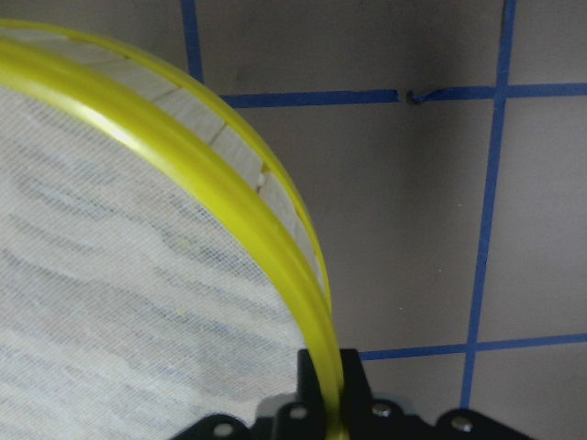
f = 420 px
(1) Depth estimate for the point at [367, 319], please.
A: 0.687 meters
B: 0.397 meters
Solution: B
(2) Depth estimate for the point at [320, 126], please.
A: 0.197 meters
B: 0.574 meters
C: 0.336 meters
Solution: C
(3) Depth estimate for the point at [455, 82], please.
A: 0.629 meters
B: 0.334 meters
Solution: B
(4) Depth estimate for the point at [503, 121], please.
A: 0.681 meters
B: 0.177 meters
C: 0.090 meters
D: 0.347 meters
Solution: D
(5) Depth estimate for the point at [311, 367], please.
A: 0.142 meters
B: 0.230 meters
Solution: A
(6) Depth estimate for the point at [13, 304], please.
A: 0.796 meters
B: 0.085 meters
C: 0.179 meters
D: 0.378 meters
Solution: C
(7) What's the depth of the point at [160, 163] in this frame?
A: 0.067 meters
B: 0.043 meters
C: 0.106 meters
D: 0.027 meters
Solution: C
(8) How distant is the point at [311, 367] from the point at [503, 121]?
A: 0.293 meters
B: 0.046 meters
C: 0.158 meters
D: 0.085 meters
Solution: A
